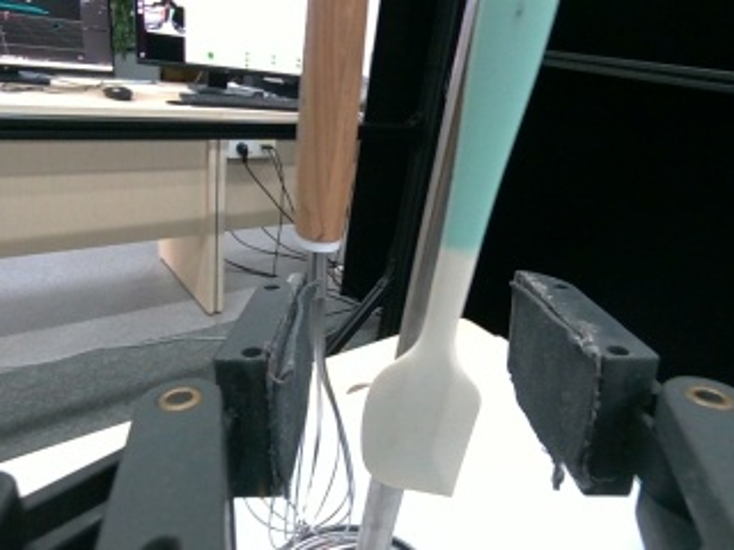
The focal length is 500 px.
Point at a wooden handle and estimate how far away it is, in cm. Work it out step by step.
Position in the image: (329, 127)
Opposite edges: (298, 122), (355, 125)
Apparent span = √((355 - 298)² + (125 - 122)²) = 57 px
True span ≈ 1.8 cm
Depth = focal length × true span / apparent span = 500 × 1.8 / 57 = 15.8 cm
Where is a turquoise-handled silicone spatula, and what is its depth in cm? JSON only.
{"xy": [420, 415], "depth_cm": 18.5}
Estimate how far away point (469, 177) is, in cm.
13.7
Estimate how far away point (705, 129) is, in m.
1.014
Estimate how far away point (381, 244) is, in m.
1.682
